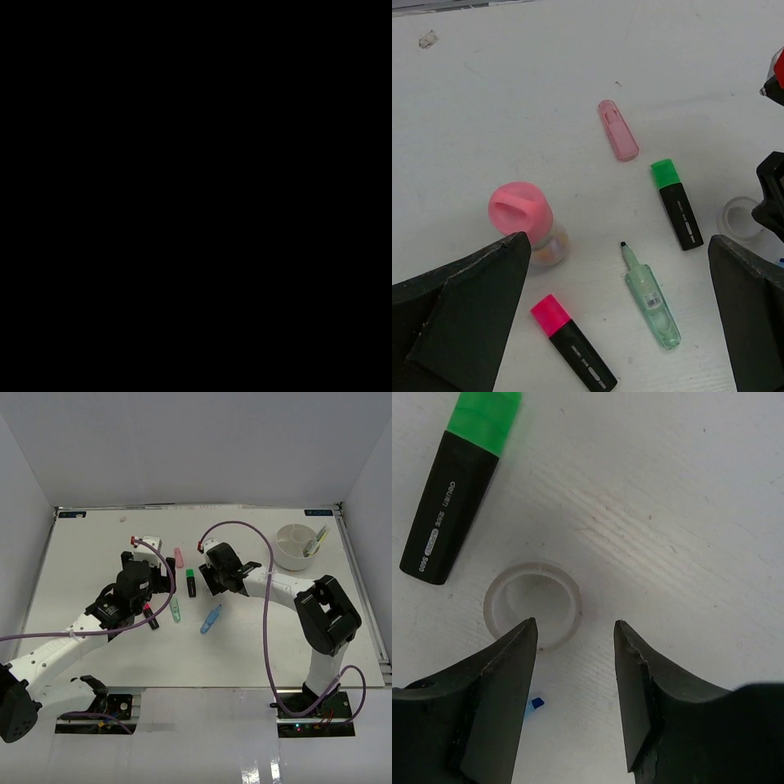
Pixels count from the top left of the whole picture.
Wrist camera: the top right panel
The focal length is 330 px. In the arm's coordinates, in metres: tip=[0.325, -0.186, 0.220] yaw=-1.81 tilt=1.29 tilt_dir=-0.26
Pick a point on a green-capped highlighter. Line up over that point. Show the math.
Green-capped highlighter: at (676, 203)
Going straight down, the gripper lands at: (609, 299)
Offset right in the picture ≈ 0.070 m
Offset up in the picture ≈ 0.098 m
Picture right, in the arm's axes = (cos(yaw), sin(yaw)) = (cos(-1.81), sin(-1.81)) = (-0.237, -0.972)
Picture up, in the arm's axes = (-sin(yaw), cos(yaw)) = (0.972, -0.237)
Move = offset right · picture right + offset up · picture up = 0.070 · (-0.237, -0.972) + 0.098 · (0.972, -0.237) = (0.079, -0.091) m
Goal = tip + move = (0.325, -0.186) + (0.079, -0.091) = (0.404, -0.277) m
Length of the move = √(0.079² + (-0.091)²) = 0.121 m
Lined up already (within 0.02 m)? 0.121 ≥ 0.02, so no
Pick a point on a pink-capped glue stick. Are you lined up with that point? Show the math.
Pink-capped glue stick: at (525, 220)
Going straight down, the gripper lands at: (609, 299)
Offset right in the picture ≈ -0.061 m
Offset up in the picture ≈ 0.036 m
Picture right, in the arm's axes = (cos(yaw), sin(yaw)) = (cos(-1.81), sin(-1.81)) = (-0.237, -0.972)
Picture up, in the arm's axes = (-sin(yaw), cos(yaw)) = (0.972, -0.237)
Move = offset right · picture right + offset up · picture up = -0.061 · (-0.237, -0.972) + 0.036 · (0.972, -0.237) = (0.049, 0.051) m
Goal = tip + move = (0.325, -0.186) + (0.049, 0.051) = (0.374, -0.135) m
Length of the move = √(0.049² + 0.051²) = 0.071 m
Lined up (within 0.02 m)? 0.071 ≥ 0.02, so no
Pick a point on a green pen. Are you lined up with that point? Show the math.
Green pen: at (651, 298)
Going straight down, the gripper lands at: (609, 299)
Offset right in the picture ≈ 0.041 m
Offset up in the picture ≈ 0.000 m
Picture right, in the arm's axes = (cos(yaw), sin(yaw)) = (cos(-1.81), sin(-1.81)) = (-0.237, -0.972)
Picture up, in the arm's axes = (-sin(yaw), cos(yaw)) = (0.972, -0.237)
Move = offset right · picture right + offset up · picture up = 0.041 · (-0.237, -0.972) + 0.000 · (0.972, -0.237) = (-0.010, -0.040) m
Goal = tip + move = (0.325, -0.186) + (-0.010, -0.040) = (0.315, -0.226) m
Length of the move = √((-0.010)² + (-0.040)²) = 0.041 m
Lined up (within 0.02 m)? 0.041 ≥ 0.02, so no
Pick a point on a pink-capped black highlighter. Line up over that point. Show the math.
Pink-capped black highlighter: at (573, 345)
Going straight down, the gripper lands at: (609, 299)
Offset right in the picture ≈ -0.033 m
Offset up in the picture ≈ -0.044 m
Picture right, in the arm's axes = (cos(yaw), sin(yaw)) = (cos(-1.81), sin(-1.81)) = (-0.237, -0.972)
Picture up, in the arm's axes = (-sin(yaw), cos(yaw)) = (0.972, -0.237)
Move = offset right · picture right + offset up · picture up = -0.033 · (-0.237, -0.972) + (-0.044) · (0.972, -0.237) = (-0.035, 0.043) m
Goal = tip + move = (0.325, -0.186) + (-0.035, 0.043) = (0.290, -0.143) m
Length of the move = √((-0.035)² + 0.043²) = 0.055 m
Lined up already (within 0.02 m)? 0.055 ≥ 0.02, so no
